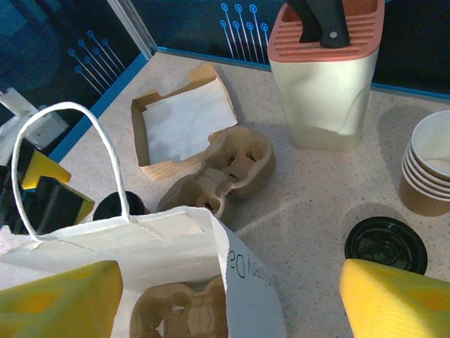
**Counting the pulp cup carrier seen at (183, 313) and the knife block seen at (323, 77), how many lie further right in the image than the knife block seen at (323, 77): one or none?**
none

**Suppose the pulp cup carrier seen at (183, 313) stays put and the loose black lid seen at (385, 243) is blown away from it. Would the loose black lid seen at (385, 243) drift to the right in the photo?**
yes

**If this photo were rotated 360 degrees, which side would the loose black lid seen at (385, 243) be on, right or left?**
right

